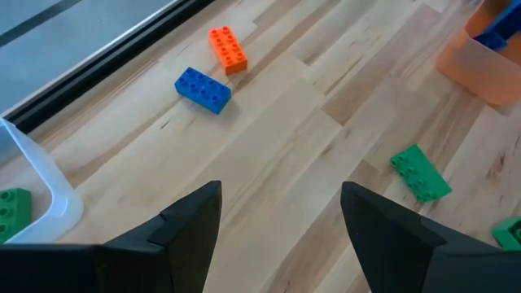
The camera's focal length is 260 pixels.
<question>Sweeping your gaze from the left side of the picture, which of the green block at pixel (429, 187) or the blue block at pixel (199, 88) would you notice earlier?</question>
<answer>the blue block</answer>
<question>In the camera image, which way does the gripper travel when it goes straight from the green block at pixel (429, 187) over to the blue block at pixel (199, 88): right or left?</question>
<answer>left</answer>
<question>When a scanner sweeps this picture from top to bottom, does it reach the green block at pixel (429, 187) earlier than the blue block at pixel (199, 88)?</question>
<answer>no</answer>
